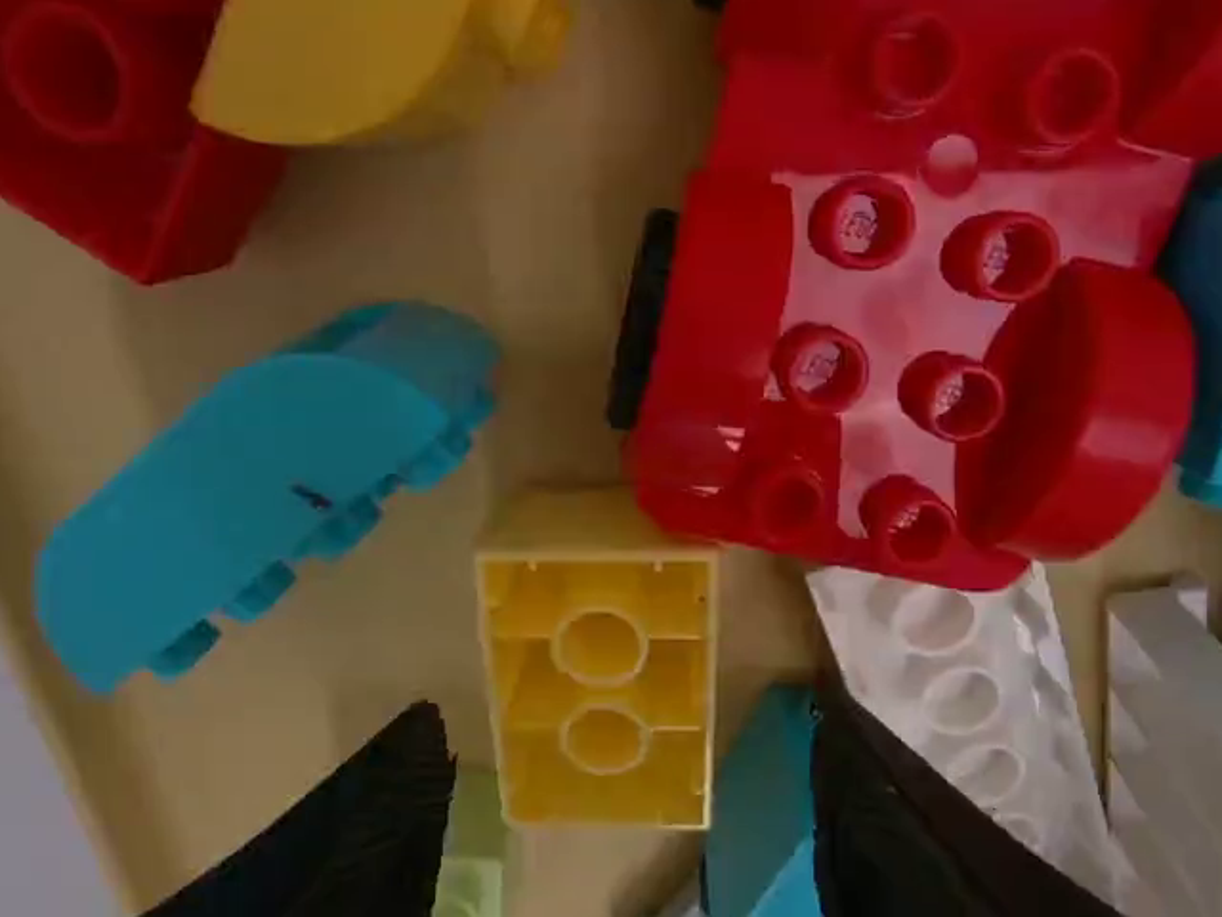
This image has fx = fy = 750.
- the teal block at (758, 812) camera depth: 0.116 metres.
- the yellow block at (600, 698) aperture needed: 0.032 metres.
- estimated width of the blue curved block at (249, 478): 0.024 metres.
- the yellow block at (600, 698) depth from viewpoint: 0.106 metres.
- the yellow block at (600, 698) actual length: 0.050 metres.
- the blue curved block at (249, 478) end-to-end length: 0.068 metres.
